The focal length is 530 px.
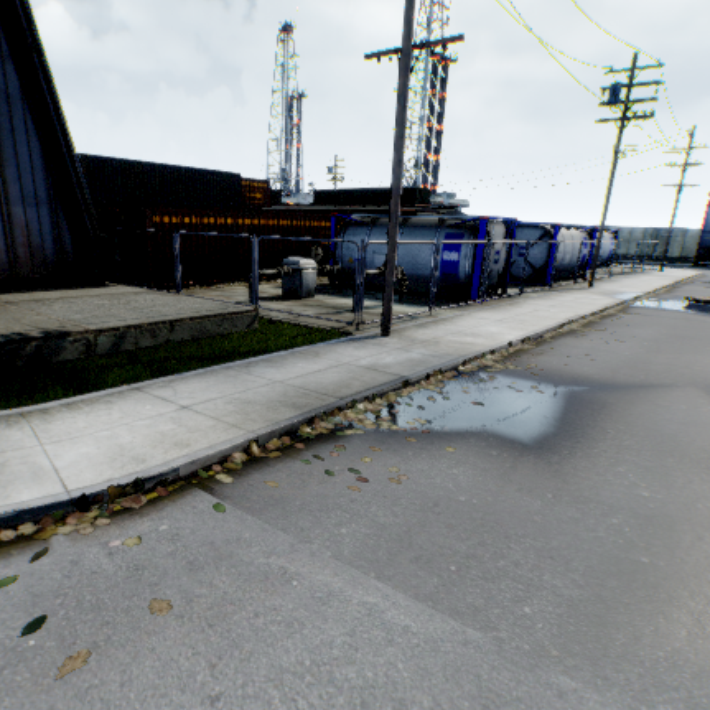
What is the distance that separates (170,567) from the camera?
13.4ft

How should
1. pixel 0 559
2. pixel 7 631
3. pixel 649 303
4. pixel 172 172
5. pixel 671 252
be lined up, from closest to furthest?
pixel 7 631 → pixel 0 559 → pixel 649 303 → pixel 172 172 → pixel 671 252

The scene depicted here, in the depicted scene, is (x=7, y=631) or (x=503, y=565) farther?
(x=503, y=565)

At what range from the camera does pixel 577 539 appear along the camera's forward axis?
194 inches

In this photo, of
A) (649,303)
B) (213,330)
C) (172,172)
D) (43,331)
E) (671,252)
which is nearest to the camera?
(43,331)

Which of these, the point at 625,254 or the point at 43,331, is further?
the point at 625,254

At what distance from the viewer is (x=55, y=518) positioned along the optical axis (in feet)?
15.1

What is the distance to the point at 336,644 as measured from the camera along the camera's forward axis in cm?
340

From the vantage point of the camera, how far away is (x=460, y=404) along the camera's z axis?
8.76 m

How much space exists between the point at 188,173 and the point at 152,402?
33.5 metres

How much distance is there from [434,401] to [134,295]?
9.72m

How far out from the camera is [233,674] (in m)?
3.09

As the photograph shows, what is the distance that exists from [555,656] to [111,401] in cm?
645

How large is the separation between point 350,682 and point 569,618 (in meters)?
1.78

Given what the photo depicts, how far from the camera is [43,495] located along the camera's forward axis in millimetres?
4713

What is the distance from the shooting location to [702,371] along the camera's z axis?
11877 mm

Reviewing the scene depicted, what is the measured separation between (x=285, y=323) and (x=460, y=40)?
7.31m

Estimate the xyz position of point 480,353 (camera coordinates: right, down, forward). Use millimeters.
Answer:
(2677, 22, 11726)

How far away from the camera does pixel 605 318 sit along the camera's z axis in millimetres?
18902

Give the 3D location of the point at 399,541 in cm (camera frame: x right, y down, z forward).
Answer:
(40, 171, 469)

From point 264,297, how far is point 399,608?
16268 mm

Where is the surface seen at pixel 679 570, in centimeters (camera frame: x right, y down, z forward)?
(277, 187, 453)

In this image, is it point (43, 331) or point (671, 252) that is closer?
point (43, 331)
